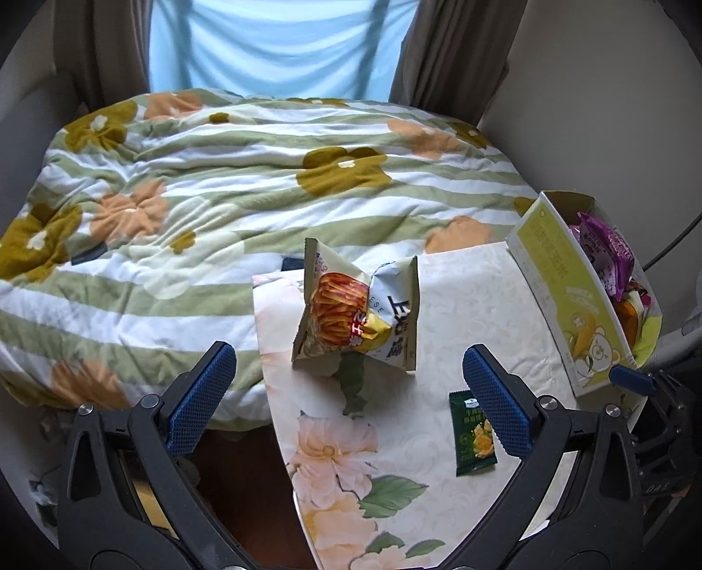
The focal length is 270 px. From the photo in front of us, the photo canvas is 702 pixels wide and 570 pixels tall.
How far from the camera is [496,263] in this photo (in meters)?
0.39

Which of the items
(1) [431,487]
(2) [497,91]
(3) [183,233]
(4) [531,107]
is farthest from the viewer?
(2) [497,91]

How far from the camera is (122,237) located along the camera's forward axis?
47.8 centimetres

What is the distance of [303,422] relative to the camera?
0.724 feet

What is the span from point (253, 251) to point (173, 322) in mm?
220

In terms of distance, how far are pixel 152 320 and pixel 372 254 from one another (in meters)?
0.48

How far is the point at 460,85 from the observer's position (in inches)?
45.24

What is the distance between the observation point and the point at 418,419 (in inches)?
9.49

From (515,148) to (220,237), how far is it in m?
1.38

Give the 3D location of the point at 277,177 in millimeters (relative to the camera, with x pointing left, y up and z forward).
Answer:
(190, 245, 669)

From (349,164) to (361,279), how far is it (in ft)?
1.87

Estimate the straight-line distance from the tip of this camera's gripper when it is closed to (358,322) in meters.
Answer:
0.09

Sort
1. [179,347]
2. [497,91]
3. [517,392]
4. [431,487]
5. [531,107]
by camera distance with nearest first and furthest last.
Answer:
1. [517,392]
2. [431,487]
3. [179,347]
4. [531,107]
5. [497,91]

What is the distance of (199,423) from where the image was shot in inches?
2.90

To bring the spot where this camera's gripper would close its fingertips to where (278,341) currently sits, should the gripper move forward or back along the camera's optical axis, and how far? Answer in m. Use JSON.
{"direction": "forward", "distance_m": 0.130}

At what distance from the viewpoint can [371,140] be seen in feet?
2.63

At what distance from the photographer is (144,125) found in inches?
24.18

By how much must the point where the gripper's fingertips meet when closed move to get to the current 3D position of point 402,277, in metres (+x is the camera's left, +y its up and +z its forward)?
(-0.048, 0.028, 0.115)

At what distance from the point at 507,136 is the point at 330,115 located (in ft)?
3.13

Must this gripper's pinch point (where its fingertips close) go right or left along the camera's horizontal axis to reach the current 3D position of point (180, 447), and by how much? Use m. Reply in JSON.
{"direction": "left", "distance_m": 0.053}

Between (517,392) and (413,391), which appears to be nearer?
(517,392)

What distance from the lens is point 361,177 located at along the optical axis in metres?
0.69

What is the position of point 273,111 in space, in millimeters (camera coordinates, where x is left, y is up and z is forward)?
(267, 558, 810)

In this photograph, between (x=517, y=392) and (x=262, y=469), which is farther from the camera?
(x=262, y=469)

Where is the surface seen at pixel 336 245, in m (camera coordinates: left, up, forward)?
(0.029, 0.053, 0.572)

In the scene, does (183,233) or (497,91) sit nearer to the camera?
(183,233)

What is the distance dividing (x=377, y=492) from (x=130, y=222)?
0.73 metres
